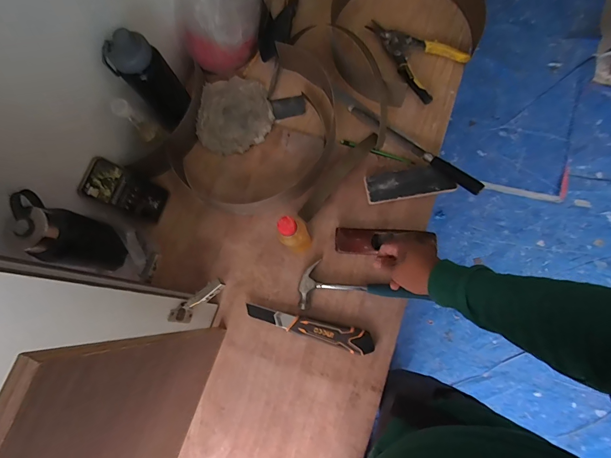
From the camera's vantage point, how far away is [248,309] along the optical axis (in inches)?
26.94

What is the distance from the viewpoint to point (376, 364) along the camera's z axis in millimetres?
652

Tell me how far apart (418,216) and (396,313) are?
0.199 metres

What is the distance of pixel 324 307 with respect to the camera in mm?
683

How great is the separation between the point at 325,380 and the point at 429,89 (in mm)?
659

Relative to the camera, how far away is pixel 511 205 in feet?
4.225

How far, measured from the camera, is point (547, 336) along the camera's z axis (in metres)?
0.377

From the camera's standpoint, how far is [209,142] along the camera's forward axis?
77.7cm

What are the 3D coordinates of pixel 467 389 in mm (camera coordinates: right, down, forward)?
(556, 551, 1195)

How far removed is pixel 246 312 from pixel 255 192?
0.827ft

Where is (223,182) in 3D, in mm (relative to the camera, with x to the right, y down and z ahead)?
(-179, -102, 758)

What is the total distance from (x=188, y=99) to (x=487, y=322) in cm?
67.6

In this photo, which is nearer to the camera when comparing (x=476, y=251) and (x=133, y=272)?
(x=133, y=272)

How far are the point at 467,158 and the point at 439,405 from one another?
3.645 feet

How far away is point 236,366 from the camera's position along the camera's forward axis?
0.677 metres

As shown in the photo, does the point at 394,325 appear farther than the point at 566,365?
Yes

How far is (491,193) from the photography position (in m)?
1.310

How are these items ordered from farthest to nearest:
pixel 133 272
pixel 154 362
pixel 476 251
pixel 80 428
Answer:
pixel 476 251 > pixel 133 272 > pixel 154 362 > pixel 80 428

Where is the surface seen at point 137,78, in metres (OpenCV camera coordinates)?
(-0.293, -0.263, 0.608)

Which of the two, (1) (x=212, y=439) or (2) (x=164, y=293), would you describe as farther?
(1) (x=212, y=439)

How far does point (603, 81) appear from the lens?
53.85 inches

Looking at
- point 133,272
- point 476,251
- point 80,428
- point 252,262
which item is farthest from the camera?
point 476,251

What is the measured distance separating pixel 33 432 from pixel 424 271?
1.499 feet
